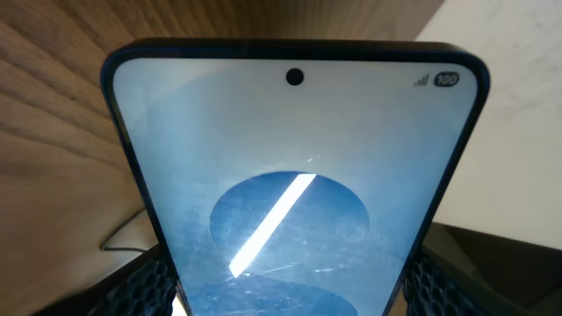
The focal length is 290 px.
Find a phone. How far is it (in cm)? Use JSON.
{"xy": [295, 137], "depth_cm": 6.0}
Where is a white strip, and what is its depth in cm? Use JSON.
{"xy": [248, 251], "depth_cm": 8.1}
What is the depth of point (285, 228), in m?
0.07
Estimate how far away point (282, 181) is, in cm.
6.7
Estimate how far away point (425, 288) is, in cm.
7.4
